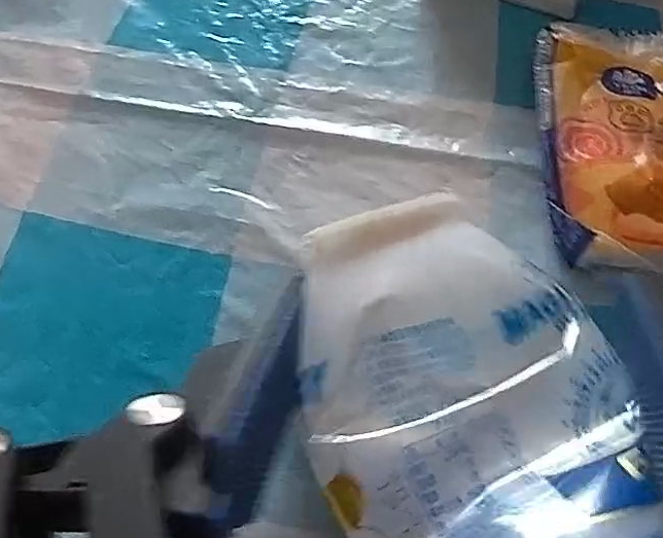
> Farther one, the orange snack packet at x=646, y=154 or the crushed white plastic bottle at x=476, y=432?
The orange snack packet.
